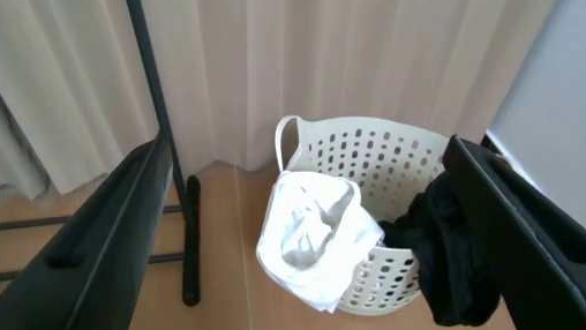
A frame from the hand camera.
<question>Depth reading at the point at (518, 125)? Give it in mm. Tell me briefly.</question>
<answer>About 1121 mm.</answer>
<question>Tell me the distance between the camera and the point at (442, 132). Give it in mm. Tell me briefly.</question>
<answer>Roughly 1248 mm from the viewpoint.</answer>
<question>how far away is the point at (149, 127) from the camera in this shot
Give it in mm. Tell me briefly.</question>
<answer>I'd estimate 1067 mm.</answer>
<question>Quick one: depth of the point at (67, 160)? Give it in mm. Tell me briefly.</question>
<answer>The point at (67, 160) sits about 1034 mm away.</answer>
